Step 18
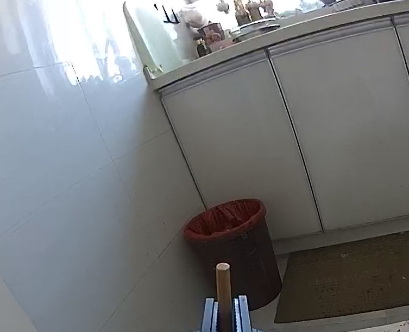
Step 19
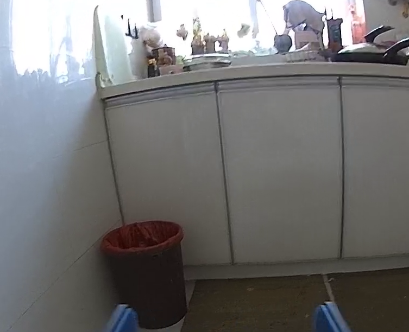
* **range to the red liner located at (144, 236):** 44 in
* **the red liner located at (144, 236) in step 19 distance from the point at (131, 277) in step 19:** 8 in
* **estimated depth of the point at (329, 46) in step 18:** 35 in
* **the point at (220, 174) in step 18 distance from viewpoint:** 46 in
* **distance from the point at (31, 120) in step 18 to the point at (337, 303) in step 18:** 36 in
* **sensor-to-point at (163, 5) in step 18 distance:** 54 in
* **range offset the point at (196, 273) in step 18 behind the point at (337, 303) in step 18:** 8 in
